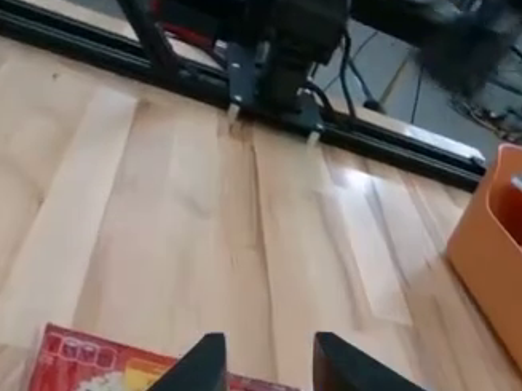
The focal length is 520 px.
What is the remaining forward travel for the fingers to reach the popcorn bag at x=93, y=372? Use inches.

6.3in.

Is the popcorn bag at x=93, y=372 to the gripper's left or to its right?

Left.

